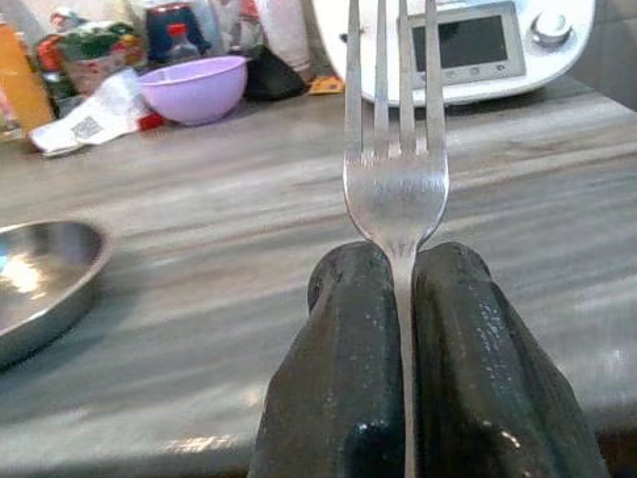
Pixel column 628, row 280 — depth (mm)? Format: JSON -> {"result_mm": 264}
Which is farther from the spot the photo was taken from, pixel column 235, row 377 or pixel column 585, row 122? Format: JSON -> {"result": "pixel column 585, row 122"}
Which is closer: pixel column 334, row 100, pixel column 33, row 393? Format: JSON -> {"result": "pixel column 33, row 393"}
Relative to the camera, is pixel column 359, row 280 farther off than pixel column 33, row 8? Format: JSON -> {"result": false}
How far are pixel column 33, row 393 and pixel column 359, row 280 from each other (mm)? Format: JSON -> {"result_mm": 248}
